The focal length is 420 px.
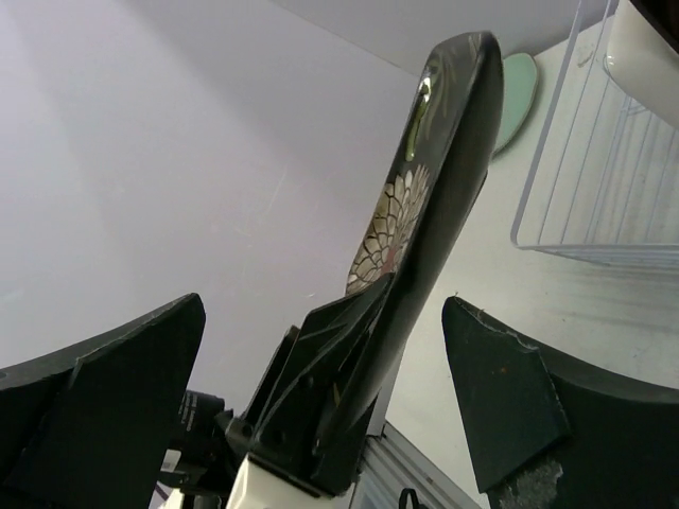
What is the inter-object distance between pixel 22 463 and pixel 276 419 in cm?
17.4

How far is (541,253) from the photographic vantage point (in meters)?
0.573

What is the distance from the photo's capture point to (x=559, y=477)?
0.247 ft

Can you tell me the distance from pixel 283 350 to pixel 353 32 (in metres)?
0.703

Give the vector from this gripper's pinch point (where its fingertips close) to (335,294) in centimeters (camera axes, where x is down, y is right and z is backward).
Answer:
(4.9, -0.1, -66.4)

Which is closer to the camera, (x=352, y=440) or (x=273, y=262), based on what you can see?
(x=352, y=440)

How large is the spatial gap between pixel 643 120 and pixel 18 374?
2.017 ft

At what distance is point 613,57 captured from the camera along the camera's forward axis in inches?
13.46

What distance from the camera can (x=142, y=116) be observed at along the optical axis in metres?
0.685

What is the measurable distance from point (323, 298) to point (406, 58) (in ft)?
1.644

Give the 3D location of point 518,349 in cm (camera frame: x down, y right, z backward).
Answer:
(2.1, 4.2, -9.6)

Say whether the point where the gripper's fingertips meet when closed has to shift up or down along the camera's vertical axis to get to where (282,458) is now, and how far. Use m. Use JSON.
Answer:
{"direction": "down", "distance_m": 0.092}

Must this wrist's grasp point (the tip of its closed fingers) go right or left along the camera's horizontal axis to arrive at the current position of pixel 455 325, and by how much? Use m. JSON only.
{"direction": "right", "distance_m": 0.045}

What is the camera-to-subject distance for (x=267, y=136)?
0.758 meters

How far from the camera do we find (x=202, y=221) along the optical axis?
72.3 cm

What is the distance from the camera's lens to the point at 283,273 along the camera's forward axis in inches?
30.58

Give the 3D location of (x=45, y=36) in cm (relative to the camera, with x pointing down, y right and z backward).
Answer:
(-34.7, -45.6, -63.6)

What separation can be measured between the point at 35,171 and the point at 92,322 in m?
0.252

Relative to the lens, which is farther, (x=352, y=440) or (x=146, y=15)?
(x=146, y=15)

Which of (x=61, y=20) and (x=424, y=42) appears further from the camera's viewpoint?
(x=424, y=42)

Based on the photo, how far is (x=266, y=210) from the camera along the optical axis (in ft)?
2.499

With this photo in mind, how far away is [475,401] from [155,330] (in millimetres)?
91

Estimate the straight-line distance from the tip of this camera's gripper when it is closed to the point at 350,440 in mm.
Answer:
125

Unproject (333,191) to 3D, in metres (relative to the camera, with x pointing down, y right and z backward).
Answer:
(-0.134, -0.012, -0.806)

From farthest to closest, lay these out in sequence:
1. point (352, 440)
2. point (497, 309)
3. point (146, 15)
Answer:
point (146, 15) → point (497, 309) → point (352, 440)

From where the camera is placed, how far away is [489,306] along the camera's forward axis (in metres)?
0.639

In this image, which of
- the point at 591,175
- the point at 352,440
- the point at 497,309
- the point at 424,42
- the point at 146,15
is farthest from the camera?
the point at 424,42
